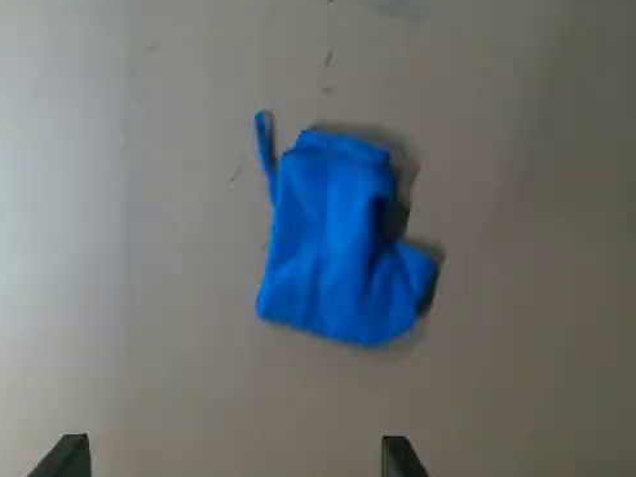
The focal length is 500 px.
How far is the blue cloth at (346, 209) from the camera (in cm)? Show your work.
Physical size ≈ 15.1 cm
Edges: (345, 136), (348, 342)
Size in the image = √((348 − 345)² + (342 − 136)²) = 206 px
Distance = focal length × physical size / size in the image = 500 × 15.1 / 206 = 36.7 cm
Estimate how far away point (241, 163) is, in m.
0.36
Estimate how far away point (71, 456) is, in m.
0.12
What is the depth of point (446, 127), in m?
0.35
